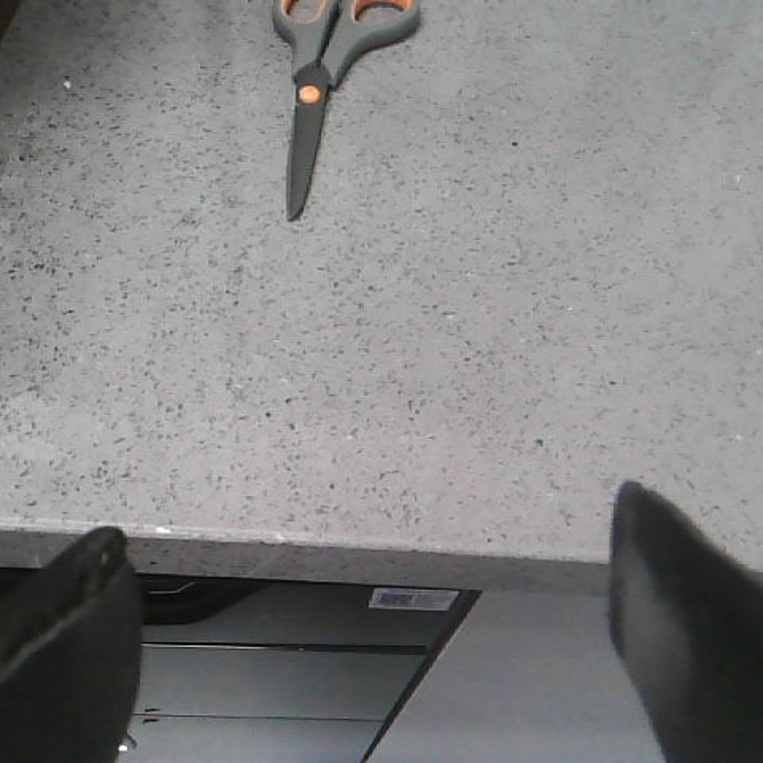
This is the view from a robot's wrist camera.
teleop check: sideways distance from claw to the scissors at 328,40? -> The lateral offset of the scissors at 328,40 from the gripper fingertips is 2.5 centimetres to the left.
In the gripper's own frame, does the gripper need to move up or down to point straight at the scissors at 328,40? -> For pointing at the scissors at 328,40, the required vertical shift in gripper coordinates is up.
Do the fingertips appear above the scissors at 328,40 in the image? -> No.
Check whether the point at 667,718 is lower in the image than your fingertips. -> Yes.
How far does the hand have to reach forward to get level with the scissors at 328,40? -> The forward offset of the scissors at 328,40 from the gripper's fingertips along the approach axis is 35.7 centimetres.
